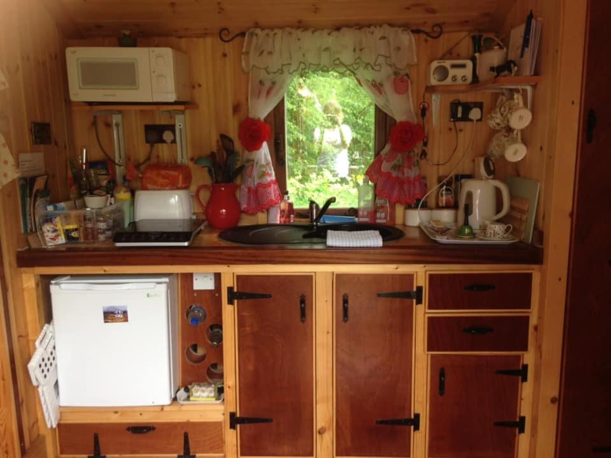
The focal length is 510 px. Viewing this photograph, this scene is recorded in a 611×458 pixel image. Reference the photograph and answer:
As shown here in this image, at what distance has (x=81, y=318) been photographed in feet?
6.79

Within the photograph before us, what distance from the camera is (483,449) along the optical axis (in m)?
2.13

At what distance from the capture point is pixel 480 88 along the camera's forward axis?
2.21 metres

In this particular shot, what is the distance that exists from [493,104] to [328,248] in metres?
1.14

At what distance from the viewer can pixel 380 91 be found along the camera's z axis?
2416 mm

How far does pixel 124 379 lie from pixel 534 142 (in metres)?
1.92

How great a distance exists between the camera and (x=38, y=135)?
2.19 meters

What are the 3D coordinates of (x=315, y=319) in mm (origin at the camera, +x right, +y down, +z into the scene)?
(40, 366, 2072)

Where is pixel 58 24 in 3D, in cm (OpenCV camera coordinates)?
(-113, -94, 235)

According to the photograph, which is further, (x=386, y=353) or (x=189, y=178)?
(x=189, y=178)

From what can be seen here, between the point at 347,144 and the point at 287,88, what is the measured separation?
0.41 m

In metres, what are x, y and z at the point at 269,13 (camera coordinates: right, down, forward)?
(-0.16, -0.99, 2.34)

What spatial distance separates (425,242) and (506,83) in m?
0.69

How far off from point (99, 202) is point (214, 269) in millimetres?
675

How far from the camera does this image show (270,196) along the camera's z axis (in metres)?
2.50

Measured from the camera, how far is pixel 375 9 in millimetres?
2314

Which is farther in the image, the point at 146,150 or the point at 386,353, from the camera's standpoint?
the point at 146,150

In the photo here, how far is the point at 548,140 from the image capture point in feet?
6.32

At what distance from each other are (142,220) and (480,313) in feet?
5.12

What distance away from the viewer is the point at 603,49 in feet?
5.87

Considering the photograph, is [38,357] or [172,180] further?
[172,180]
